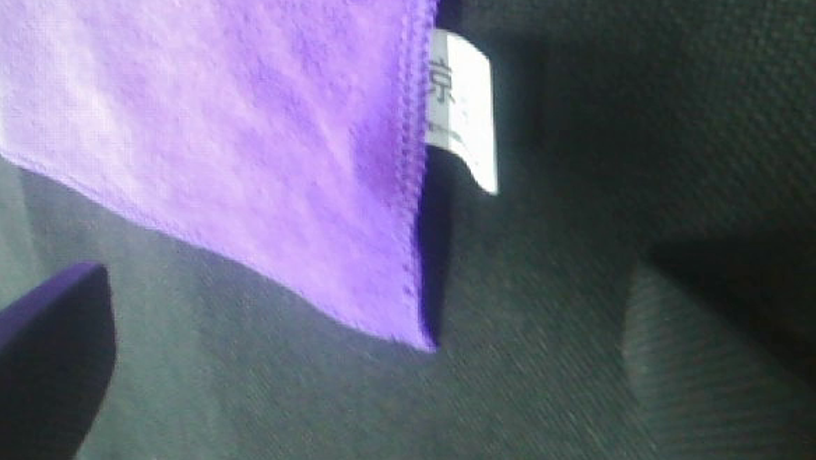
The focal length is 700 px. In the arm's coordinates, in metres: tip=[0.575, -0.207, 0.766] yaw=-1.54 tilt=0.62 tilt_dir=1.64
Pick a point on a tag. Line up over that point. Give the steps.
Tag: at (465, 111)
Going straight down, the gripper lands at: (457, 232)
Gap right in the picture ≈ 0.001 m
Gap up in the picture ≈ 0.028 m
Picture right, in the arm's axes = (cos(yaw), sin(yaw)) = (cos(-1.54), sin(-1.54)) = (0.031, -1.000)
Picture up, in the arm's axes = (-sin(yaw), cos(yaw)) = (1.000, 0.031)
Move = gap right * picture right + gap up * picture up = 0.001 * (0.031, -1.000) + 0.028 * (1.000, 0.031) = (0.028, 0.000) m
Target = tip + move = (0.575, -0.207) + (0.028, 0.000) = (0.603, -0.207) m
Distance to move = sqrt(0.028^2 + 0.000^2) = 0.028 m
Lined up to begin with (within 0.02 m)? 0.028 >= 0.02, so no
